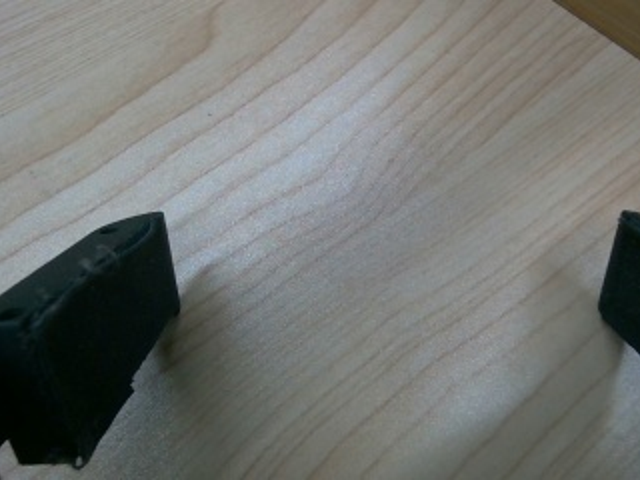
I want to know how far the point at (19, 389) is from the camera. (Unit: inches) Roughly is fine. 2 in
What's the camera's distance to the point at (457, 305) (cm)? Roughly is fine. 9 cm
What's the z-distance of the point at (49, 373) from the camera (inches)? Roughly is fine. 2 in
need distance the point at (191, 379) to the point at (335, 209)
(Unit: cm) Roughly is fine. 5 cm
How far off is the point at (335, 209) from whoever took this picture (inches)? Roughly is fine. 4 in
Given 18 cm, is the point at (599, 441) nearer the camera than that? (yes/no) yes
